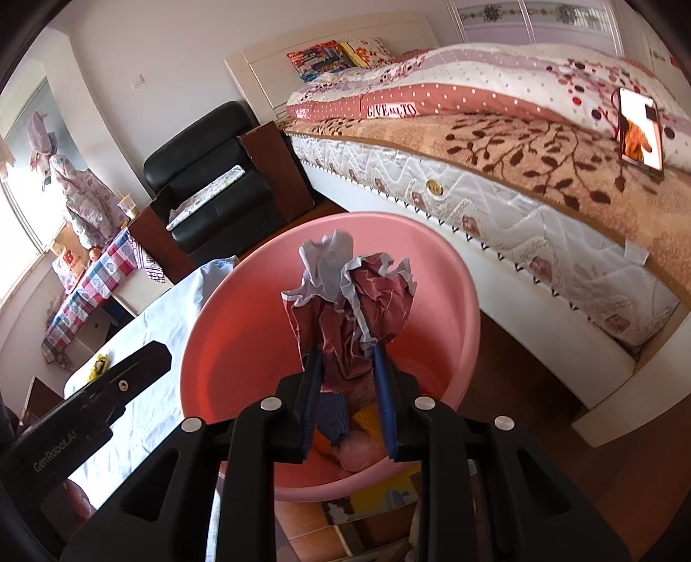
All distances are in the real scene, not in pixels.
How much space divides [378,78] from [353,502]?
1058 millimetres

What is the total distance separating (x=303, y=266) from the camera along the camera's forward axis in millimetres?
257

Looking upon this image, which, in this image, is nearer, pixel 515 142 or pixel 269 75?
pixel 515 142

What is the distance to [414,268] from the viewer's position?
8.46 inches

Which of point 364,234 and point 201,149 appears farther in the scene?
point 201,149

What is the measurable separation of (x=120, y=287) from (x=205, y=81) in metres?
1.466

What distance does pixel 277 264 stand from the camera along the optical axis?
9.96 inches

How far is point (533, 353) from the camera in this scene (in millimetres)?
445

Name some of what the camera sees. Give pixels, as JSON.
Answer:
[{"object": "pink basin", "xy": [457, 311]}]

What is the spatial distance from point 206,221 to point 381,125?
0.976m

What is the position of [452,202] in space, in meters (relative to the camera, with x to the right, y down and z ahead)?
(0.197, -0.153, 0.451)

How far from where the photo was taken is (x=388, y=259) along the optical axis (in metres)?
0.137

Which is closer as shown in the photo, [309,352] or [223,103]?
[309,352]

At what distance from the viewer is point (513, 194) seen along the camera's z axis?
1.011 ft

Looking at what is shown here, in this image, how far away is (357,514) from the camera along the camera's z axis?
240mm

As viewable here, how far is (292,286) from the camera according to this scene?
0.863 ft

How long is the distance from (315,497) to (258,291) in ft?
0.649

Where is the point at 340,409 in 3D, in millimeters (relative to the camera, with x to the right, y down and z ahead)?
(-6, 137, 271)
